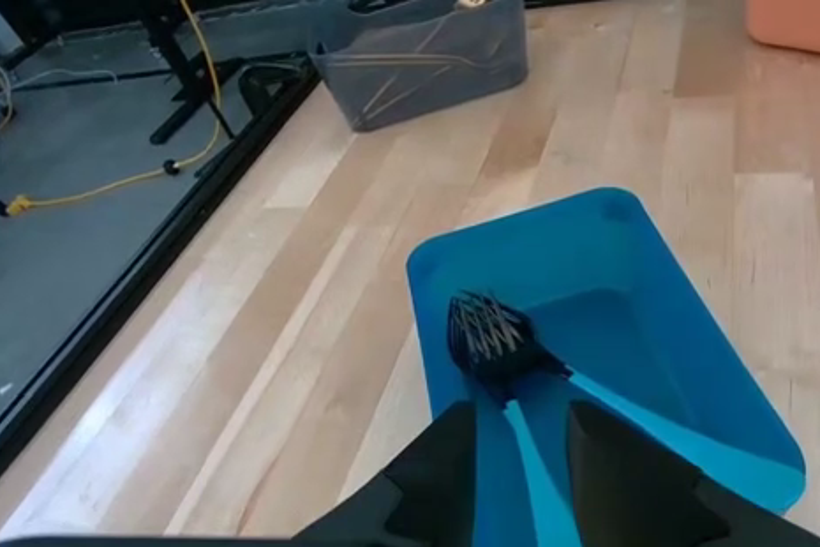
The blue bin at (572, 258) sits 23.6 centimeters from the gripper's fingertips.
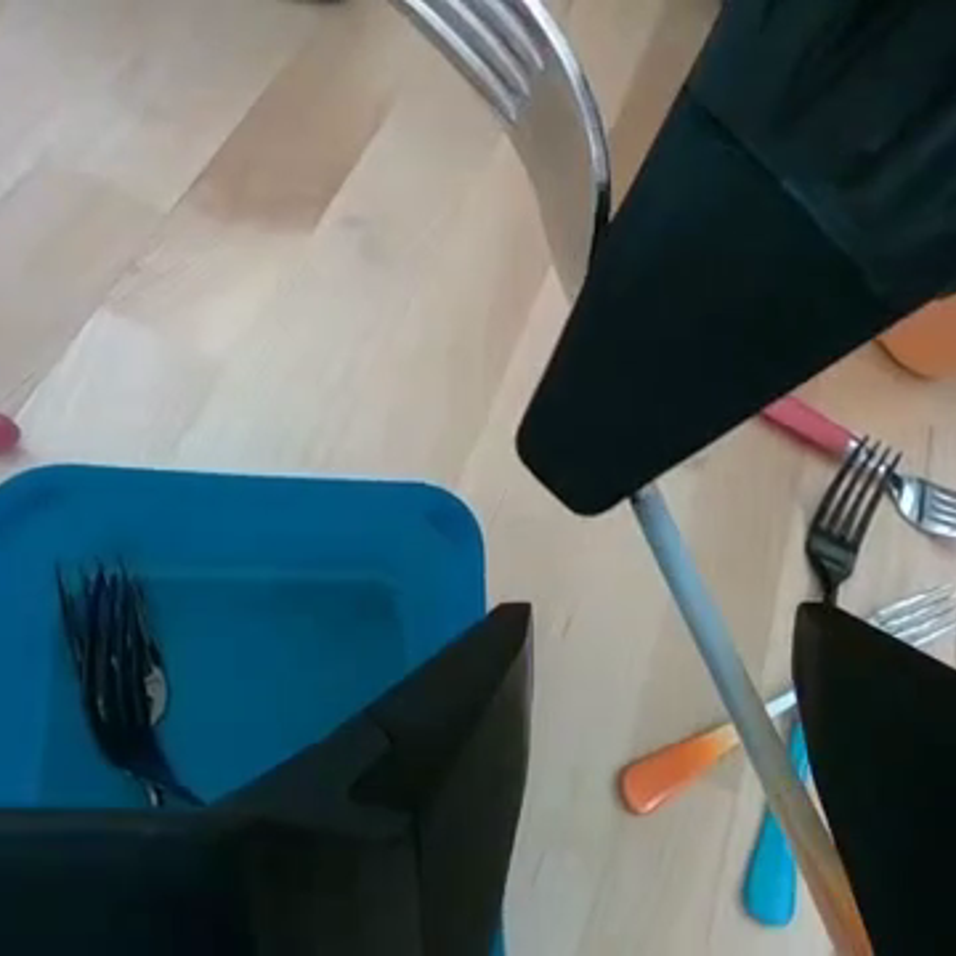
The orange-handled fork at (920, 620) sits 31.1 centimeters from the gripper's fingertips.
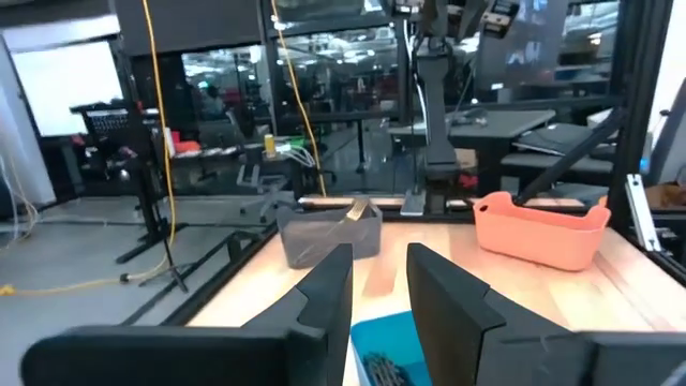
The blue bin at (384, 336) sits 31.4 centimeters from the gripper's fingertips.
